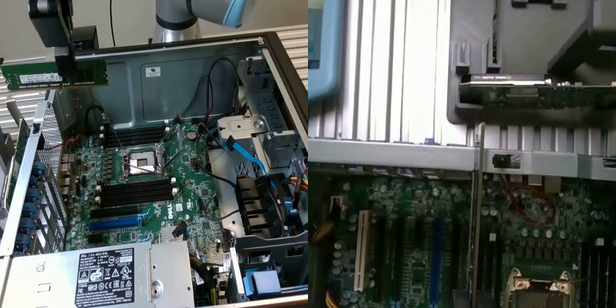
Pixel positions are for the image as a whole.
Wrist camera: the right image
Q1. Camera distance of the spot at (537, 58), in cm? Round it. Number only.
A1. 43

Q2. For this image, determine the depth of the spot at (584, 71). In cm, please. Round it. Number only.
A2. 43

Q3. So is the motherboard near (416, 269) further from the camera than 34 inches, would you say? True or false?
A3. False.

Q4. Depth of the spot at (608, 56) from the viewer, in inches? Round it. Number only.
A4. 16

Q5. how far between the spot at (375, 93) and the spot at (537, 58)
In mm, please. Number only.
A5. 199

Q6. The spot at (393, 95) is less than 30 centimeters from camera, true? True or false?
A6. False.

